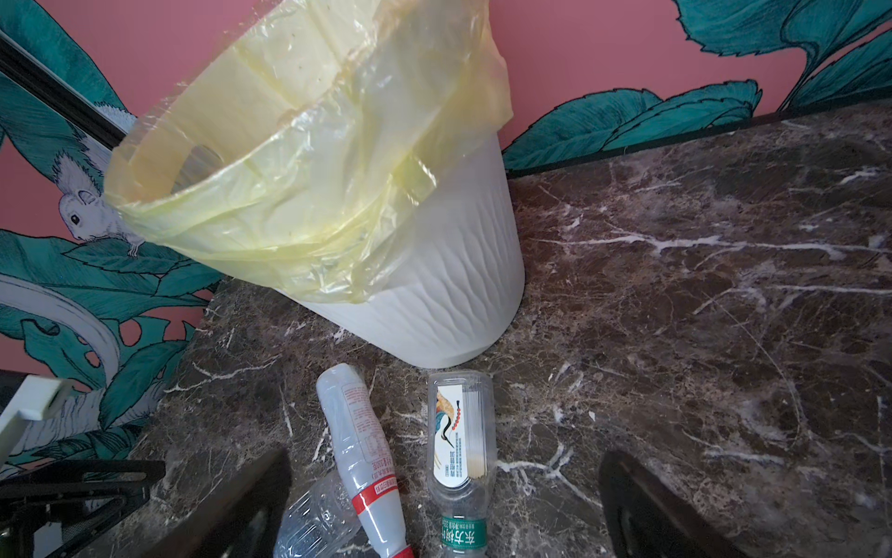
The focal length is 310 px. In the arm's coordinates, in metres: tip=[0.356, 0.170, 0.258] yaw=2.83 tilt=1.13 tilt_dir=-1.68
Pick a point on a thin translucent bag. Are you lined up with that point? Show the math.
Thin translucent bag: pixel (274, 173)
Spot straight below the gripper: (551, 510)
Error right in the picture ≈ -0.059 m
Error up in the picture ≈ 0.103 m
Picture right, in the arm's axes = (cos(yaw), sin(yaw)) = (cos(2.83), sin(2.83)) = (-0.952, 0.307)
Picture up, in the arm's axes = (-sin(yaw), cos(yaw)) = (-0.307, -0.952)
Move = error right × picture right + error up × picture up = -0.059 × (-0.952, 0.307) + 0.103 × (-0.307, -0.952) = (0.025, -0.116) m
Target = tip + move = (0.356, 0.170) + (0.025, -0.116) = (0.381, 0.054) m
Distance to move = √(0.025² + (-0.116)²) = 0.119 m
Lined up (within 0.02 m)? 0.119 ≥ 0.02, so no
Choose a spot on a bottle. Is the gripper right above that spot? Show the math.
Bottle: pixel (364, 460)
Spot straight below the gripper: (551, 510)
Error right in the picture ≈ -0.169 m
Error up in the picture ≈ 0.039 m
Picture right, in the arm's axes = (cos(yaw), sin(yaw)) = (cos(2.83), sin(2.83)) = (-0.952, 0.307)
Picture up, in the arm's axes = (-sin(yaw), cos(yaw)) = (-0.307, -0.952)
Move = error right × picture right + error up × picture up = -0.169 × (-0.952, 0.307) + 0.039 × (-0.307, -0.952) = (0.149, -0.089) m
Target = tip + move = (0.356, 0.170) + (0.149, -0.089) = (0.505, 0.081) m
Distance to move = √(0.149² + (-0.089)²) = 0.174 m
Lined up (within 0.02 m)? 0.174 ≥ 0.02, so no
